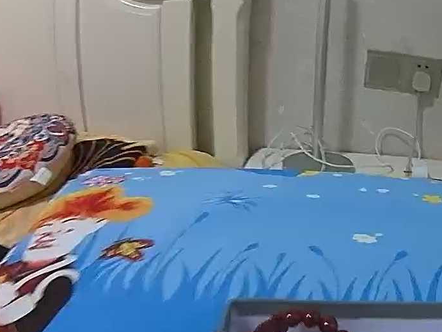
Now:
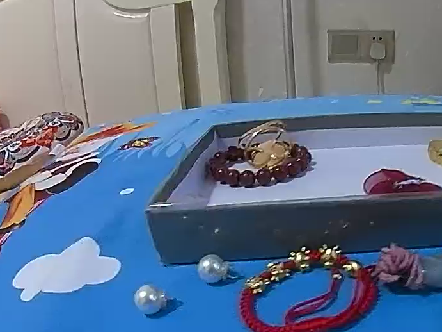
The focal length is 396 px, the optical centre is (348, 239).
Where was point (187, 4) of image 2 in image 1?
[207, 1]
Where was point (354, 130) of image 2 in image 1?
[426, 322]
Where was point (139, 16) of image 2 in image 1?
[150, 8]
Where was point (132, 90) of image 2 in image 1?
[136, 93]
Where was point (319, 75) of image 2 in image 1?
[351, 99]
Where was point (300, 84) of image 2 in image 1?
[330, 111]
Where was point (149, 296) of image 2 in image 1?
out of view
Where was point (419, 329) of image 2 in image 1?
out of view
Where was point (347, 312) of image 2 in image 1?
out of view
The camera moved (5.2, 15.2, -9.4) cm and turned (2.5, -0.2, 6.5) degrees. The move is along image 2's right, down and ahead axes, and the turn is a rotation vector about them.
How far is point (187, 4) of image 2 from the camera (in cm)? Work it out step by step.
In image 1: (207, 1)
Lens distortion: too large to triangulate
Estimated depth ≈ 80.7 cm
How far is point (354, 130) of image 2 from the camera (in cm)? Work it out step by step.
In image 1: (426, 322)
Lens distortion: small
Corrected for the turn = (426, 322) rotated by (-2.5, 0.2, -6.5) degrees = (438, 331)
Disparity in y = 331 - 130 = 201 px
Pixels from centre = 331 - 239 = 92 px
Depth = (focal length × move down - pixels from centre × move ahead) / disparity = (396 × 15.2 - 92 × (-9.4)) / 201 = (6019.2 - (-864.8)) / 201 = 6884 / 201 = 34.2 cm
